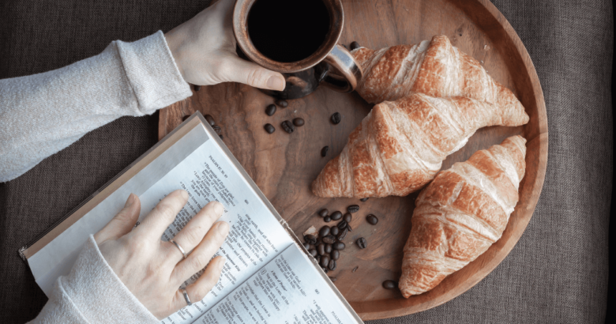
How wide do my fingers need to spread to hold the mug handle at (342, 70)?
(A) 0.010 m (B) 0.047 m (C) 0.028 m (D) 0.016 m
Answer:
C
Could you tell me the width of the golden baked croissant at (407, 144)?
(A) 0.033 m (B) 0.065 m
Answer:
B
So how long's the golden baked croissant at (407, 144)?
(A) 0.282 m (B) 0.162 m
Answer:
B
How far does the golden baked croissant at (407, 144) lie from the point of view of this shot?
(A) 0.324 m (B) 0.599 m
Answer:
A
